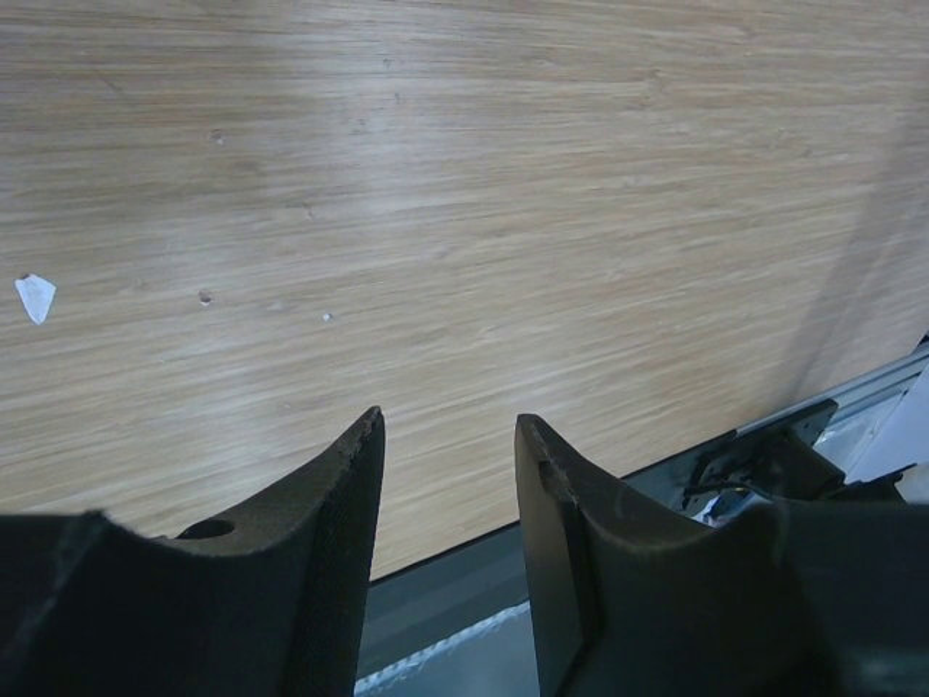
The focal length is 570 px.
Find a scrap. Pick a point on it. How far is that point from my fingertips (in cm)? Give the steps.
Where the fingertips would meet: at (453, 421), depth: about 14.9 cm
Scrap: at (37, 298), depth: about 16.7 cm
Forward = object depth - fingertip depth = 16.7 - 14.9 = 1.8 cm
Right of the fingertips: about -12.4 cm
Down from the fingertips: about -3.4 cm
Distance = sqrt(forward^2 + right^2 + down^2) = sqrt(1.8^2 + (-12.4)^2 + (-3.4)^2) = 13.0 cm
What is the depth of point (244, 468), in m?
0.244
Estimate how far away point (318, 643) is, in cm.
7.4
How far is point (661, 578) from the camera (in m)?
0.048
